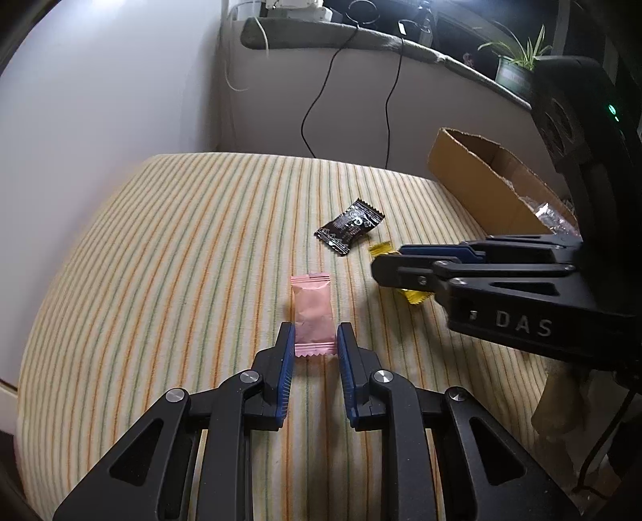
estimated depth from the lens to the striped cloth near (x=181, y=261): 146 millimetres.
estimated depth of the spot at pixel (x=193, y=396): 70 millimetres.
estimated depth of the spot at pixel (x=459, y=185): 240 millimetres.
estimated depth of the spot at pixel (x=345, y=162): 550 millimetres.
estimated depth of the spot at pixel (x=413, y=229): 199 millimetres.
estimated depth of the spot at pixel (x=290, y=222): 182 millimetres.
